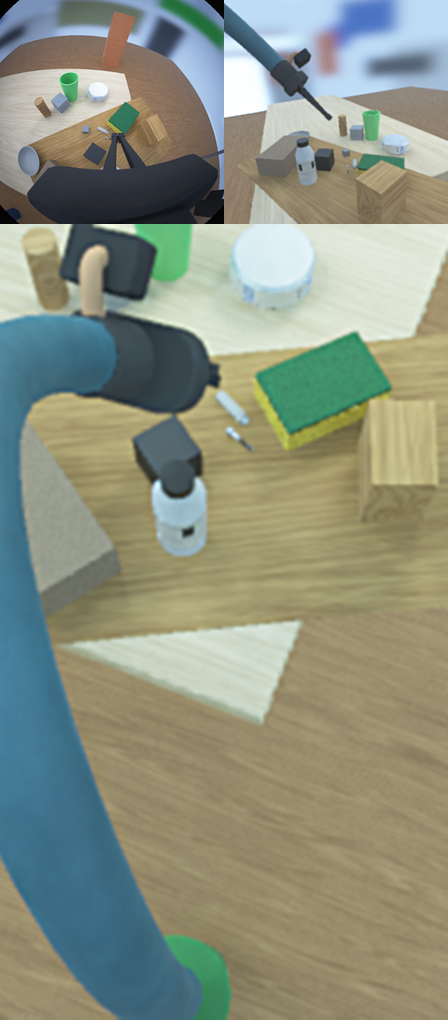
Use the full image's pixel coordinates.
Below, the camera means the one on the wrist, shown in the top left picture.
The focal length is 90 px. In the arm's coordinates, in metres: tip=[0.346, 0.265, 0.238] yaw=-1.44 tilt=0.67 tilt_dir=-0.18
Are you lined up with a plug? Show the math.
Plug: pixel (102, 130)
Spot straight below the gripper: (104, 147)
Gap right in the picture ≈ -0.005 m
Gap up in the picture ≈ 0.059 m
Picture right, in the arm's axes = (cos(yaw), sin(yaw)) = (cos(-1.44), sin(-1.44)) = (0.130, -0.991)
Picture up, in the arm's axes = (-sin(yaw), cos(yaw)) = (0.991, 0.130)
Move = gap right × picture right + gap up × picture up = -0.005 × (0.130, -0.991) + 0.059 × (0.991, 0.130) = (0.058, 0.013) m
Goal = tip + move = (0.346, 0.265) + (0.058, 0.013) = (0.404, 0.278) m
Distance to move = √(0.058² + 0.013²) = 0.059 m
Lined up (within 0.02 m)? 0.059 ≥ 0.02, so no
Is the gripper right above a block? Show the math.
Block: pixel (85, 129)
Spot straight below the gripper: (104, 147)
Gap right in the picture ≈ -0.062 m
Gap up in the picture ≈ 0.052 m
Picture right, in the arm's axes = (cos(yaw), sin(yaw)) = (cos(-1.44), sin(-1.44)) = (0.130, -0.991)
Picture up, in the arm's axes = (-sin(yaw), cos(yaw)) = (0.991, 0.130)
Move = gap right × picture right + gap up × picture up = -0.062 × (0.130, -0.991) + 0.052 × (0.991, 0.130) = (0.043, 0.068) m
Goal = tip + move = (0.346, 0.265) + (0.043, 0.068) = (0.389, 0.333) m
Distance to move = √(0.043² + 0.068²) = 0.080 m
Lined up (within 0.02 m)? 0.080 ≥ 0.02, so no
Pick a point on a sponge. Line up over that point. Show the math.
Sponge: pixel (123, 118)
Spot straight below the gripper: (104, 147)
Gap right in the picture ≈ 0.061 m
Gap up in the picture ≈ 0.093 m
Picture right, in the arm's axes = (cos(yaw), sin(yaw)) = (cos(-1.44), sin(-1.44)) = (0.130, -0.991)
Picture up, in the arm's axes = (-sin(yaw), cos(yaw)) = (0.991, 0.130)
Move = gap right × picture right + gap up × picture up = 0.061 × (0.130, -0.991) + 0.093 × (0.991, 0.130) = (0.100, -0.048) m
Goal = tip + move = (0.346, 0.265) + (0.100, -0.048) = (0.446, 0.217) m
Distance to move = √(0.100² + (-0.048)²) = 0.111 m
Lined up already (within 0.02 m)? 0.111 ≥ 0.02, so no
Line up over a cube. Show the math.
Cube: pixel (94, 153)
Spot straight below the gripper: (104, 147)
Gap right in the picture ≈ -0.032 m
Gap up in the picture ≈ -0.024 m
Picture right, in the arm's axes = (cos(yaw), sin(yaw)) = (cos(-1.44), sin(-1.44)) = (0.130, -0.991)
Picture up, in the arm's axes = (-sin(yaw), cos(yaw)) = (0.991, 0.130)
Move = gap right × picture right + gap up × picture up = -0.032 × (0.130, -0.991) + (-0.024) × (0.991, 0.130) = (-0.028, 0.029) m
Goal = tip + move = (0.346, 0.265) + (-0.028, 0.029) = (0.318, 0.294) m
Distance to move = √((-0.028)² + 0.029²) = 0.040 m
Lined up already (within 0.02 m)? 0.040 ≥ 0.02, so no
